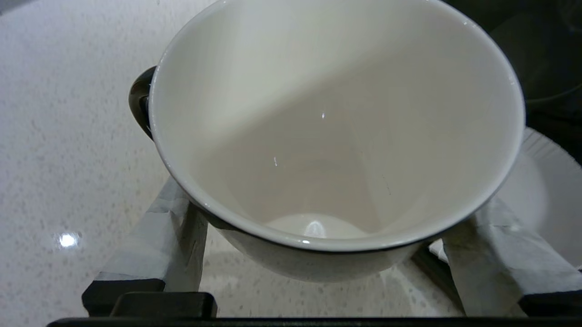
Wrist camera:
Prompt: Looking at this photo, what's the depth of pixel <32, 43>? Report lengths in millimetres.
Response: 346

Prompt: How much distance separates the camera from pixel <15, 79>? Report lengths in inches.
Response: 12.3

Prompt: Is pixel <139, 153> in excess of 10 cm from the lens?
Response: Yes.

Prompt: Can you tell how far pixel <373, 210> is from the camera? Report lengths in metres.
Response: 0.142

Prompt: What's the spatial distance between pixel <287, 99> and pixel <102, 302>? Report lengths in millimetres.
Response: 97

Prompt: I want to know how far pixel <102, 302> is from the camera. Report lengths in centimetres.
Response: 6.9

